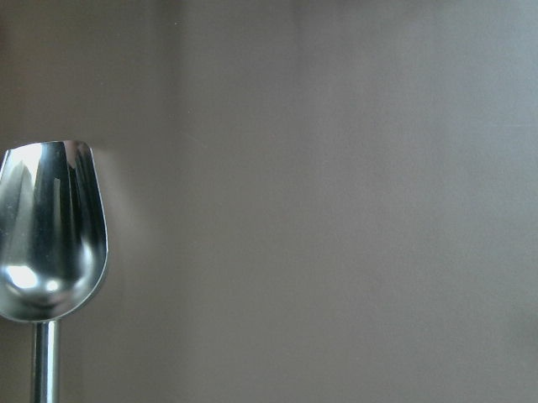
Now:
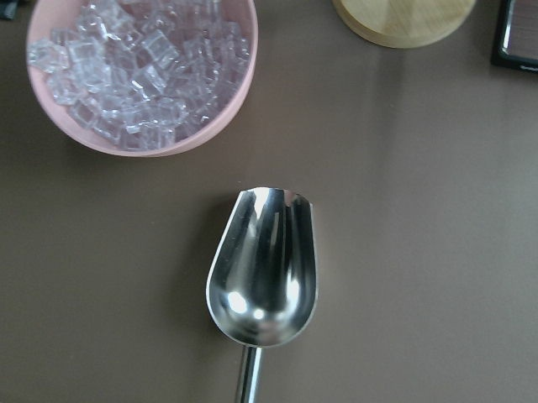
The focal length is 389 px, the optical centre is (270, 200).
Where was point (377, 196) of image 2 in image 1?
[174, 127]
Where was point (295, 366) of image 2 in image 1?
[120, 332]
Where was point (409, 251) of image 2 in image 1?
[219, 180]
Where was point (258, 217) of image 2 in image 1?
[34, 178]
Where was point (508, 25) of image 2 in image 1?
out of view
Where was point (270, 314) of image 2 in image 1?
[67, 283]
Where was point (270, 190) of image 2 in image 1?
[43, 145]
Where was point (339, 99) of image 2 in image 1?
[110, 26]
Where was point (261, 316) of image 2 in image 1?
[55, 288]
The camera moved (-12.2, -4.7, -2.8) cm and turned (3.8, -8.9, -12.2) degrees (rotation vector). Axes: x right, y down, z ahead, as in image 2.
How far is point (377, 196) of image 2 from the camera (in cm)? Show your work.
Same point in image 1: (174, 127)
Lens distortion: small
With the camera's turn undone = (174, 127) rotated by (-3.8, 8.9, 12.2) degrees = (251, 143)
Disparity in x = 251 - 377 = -126 px
Pixels from centre = 251 - 270 = -19 px
Depth = (focal length × move right - pixels from centre × move ahead) / disparity = (389 × (-12.2) - (-19) × (-2.8)) / (-126) = (-4745.8 - 53.2) / (-126) = -4799 / (-126) = 38.1 cm
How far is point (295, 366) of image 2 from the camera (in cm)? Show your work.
Same point in image 1: (120, 332)
Lens distortion: small
With the camera's turn undone = (120, 332) rotated by (-3.8, 8.9, 12.2) degrees = (157, 326)
Disparity in x = 157 - 295 = -138 px
Pixels from centre = 157 - 270 = -113 px
Depth = (focal length × move right - pixels from centre × move ahead) / disparity = (389 × (-12.2) - (-113) × (-2.8)) / (-138) = (-4745.8 - 316.4) / (-138) = -5062.2 / (-138) = 36.7 cm
